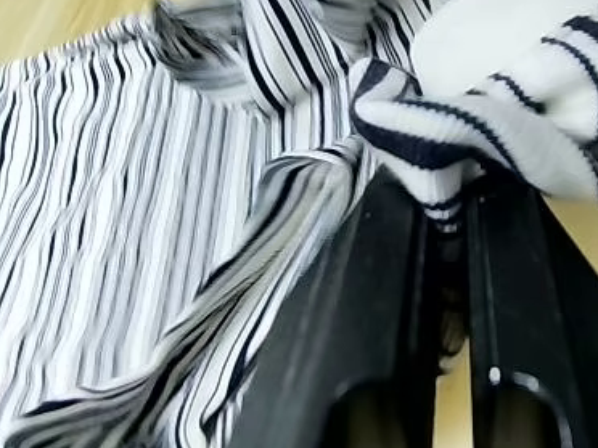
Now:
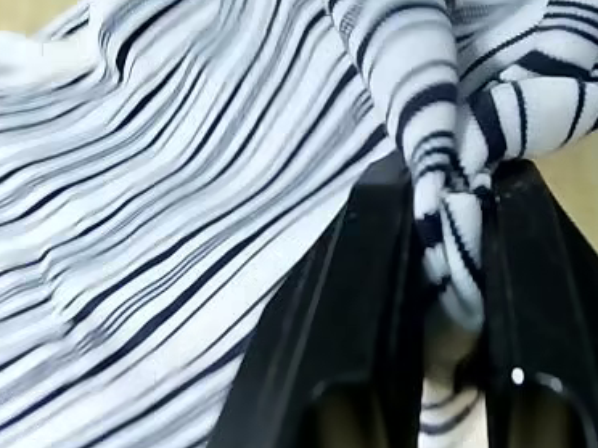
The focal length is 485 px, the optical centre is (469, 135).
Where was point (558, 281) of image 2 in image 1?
on the gripper
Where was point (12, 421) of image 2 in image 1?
out of view
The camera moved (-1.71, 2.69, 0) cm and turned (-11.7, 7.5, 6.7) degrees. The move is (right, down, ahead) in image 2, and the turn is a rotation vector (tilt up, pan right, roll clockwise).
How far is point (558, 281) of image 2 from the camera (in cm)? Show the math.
In image 1: it moves with the camera, so can't triangulate
Estimated depth ≈ 6.0 cm
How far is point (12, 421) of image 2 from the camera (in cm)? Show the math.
In image 1: out of view, so can't triangulate
Estimated depth ≈ 15.2 cm
